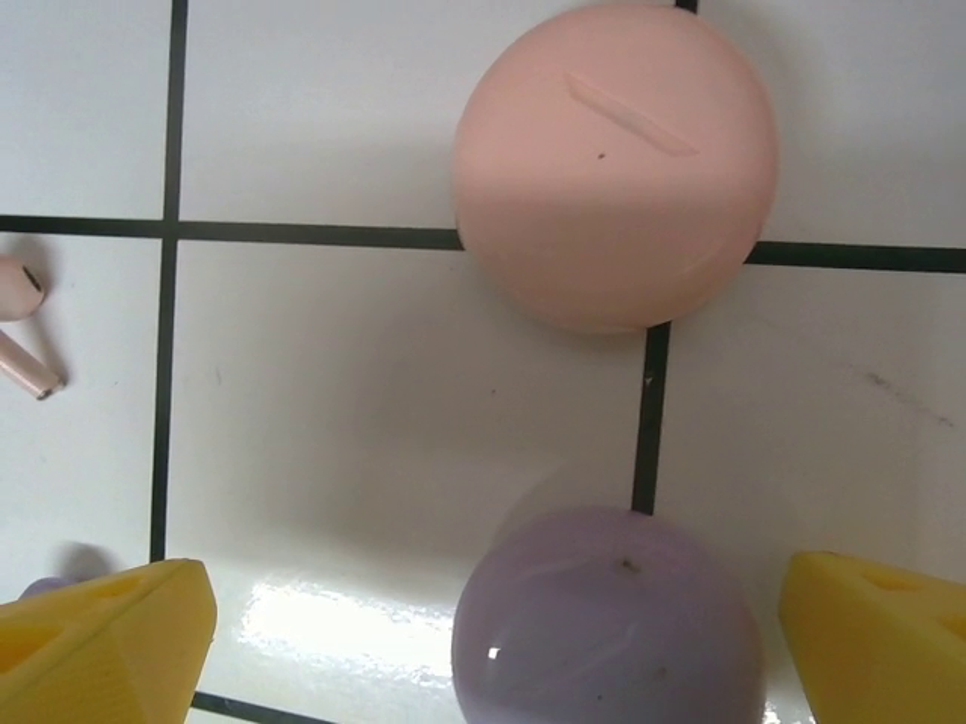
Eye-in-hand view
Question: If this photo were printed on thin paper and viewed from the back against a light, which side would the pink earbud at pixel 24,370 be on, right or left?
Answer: right

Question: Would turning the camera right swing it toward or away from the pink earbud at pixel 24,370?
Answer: away from

